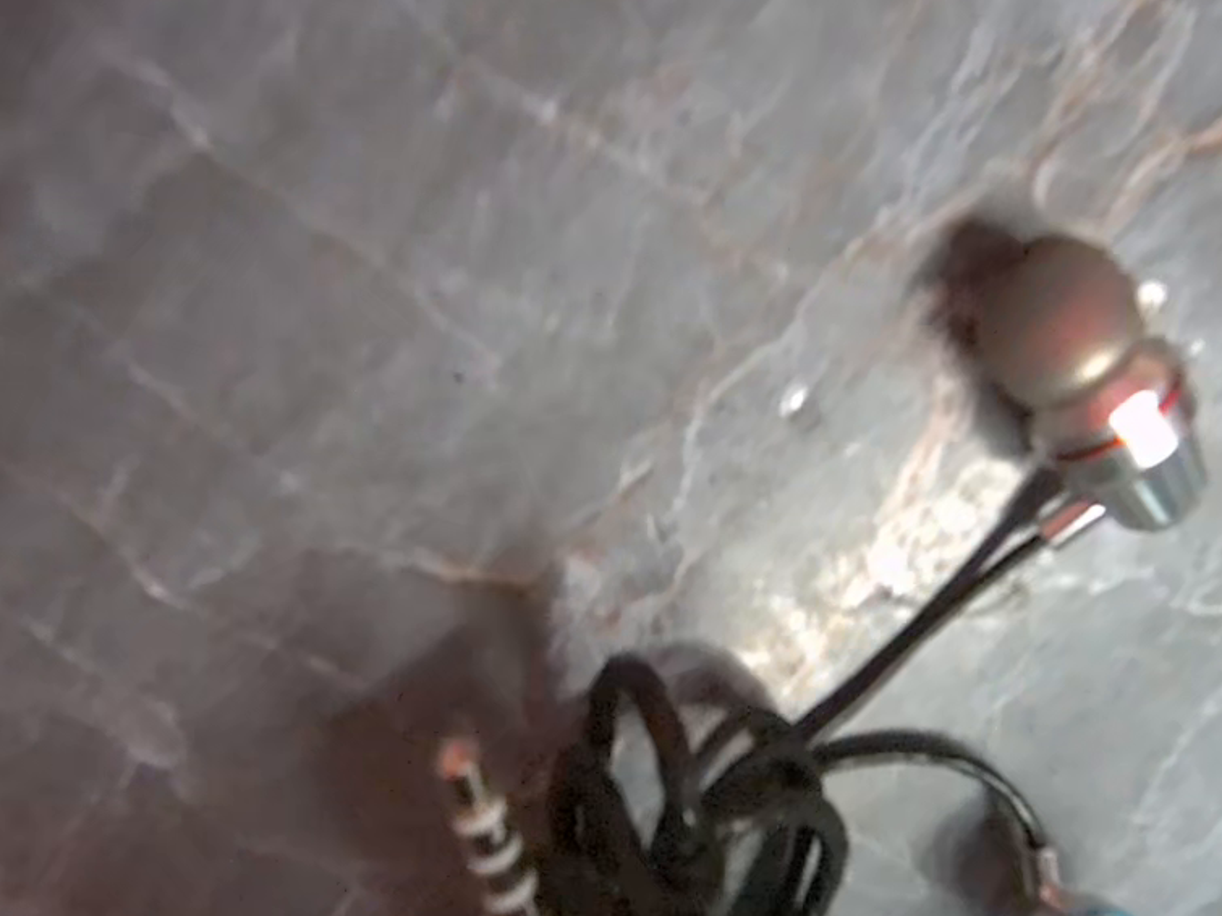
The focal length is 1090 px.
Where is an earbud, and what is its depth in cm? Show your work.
Location: (1067, 345)
Endpoints: (1016, 258), (1182, 518)
Size in the image = √((1182 - 1016)² + (518 - 258)²) = 308 px
Physical size ≈ 2.5 cm
Distance from the camera = focal length × physical size / size in the image = 1090 × 2.5 / 308 = 8.8 cm
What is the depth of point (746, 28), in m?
0.080
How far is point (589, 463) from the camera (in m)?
0.086
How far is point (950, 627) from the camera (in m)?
0.096
